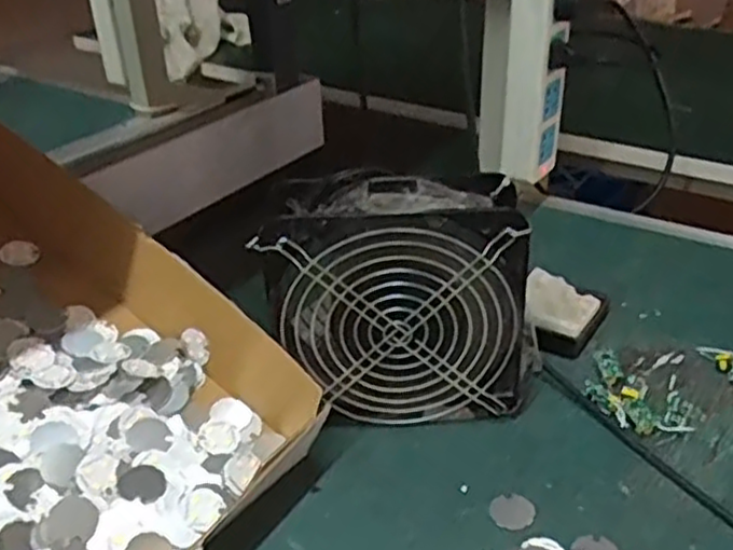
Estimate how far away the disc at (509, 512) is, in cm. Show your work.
Endpoints: (488, 511), (536, 511)
Actual span ≈ 2.7 cm
Span in pixels = 536 - 488 = 48 px
Focal length ≈ 770 px
Distance = focal length · actual span / span in pixels = 770 · 2.7 / 48 = 43.3 cm
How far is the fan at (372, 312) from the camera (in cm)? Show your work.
Endpoints: (245, 248), (529, 248)
Actual span ≈ 17.5 cm
Span in pixels = 529 - 245 = 284 px
Distance = focal length · actual span / span in pixels = 770 · 17.5 / 284 = 47.4 cm
